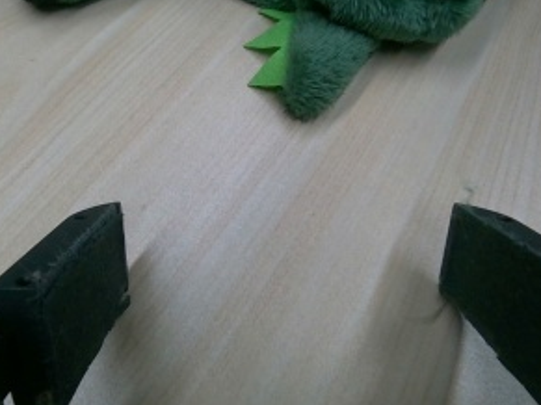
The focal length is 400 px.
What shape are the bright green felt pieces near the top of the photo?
Pointed triangles
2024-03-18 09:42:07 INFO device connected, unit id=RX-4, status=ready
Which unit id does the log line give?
The unit id is RX-4.
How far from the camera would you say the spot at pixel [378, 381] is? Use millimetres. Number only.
94
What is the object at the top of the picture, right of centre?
It is part of a green plush toy.
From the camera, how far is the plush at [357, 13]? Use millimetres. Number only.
126
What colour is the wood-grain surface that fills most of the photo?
The surface is light beige.
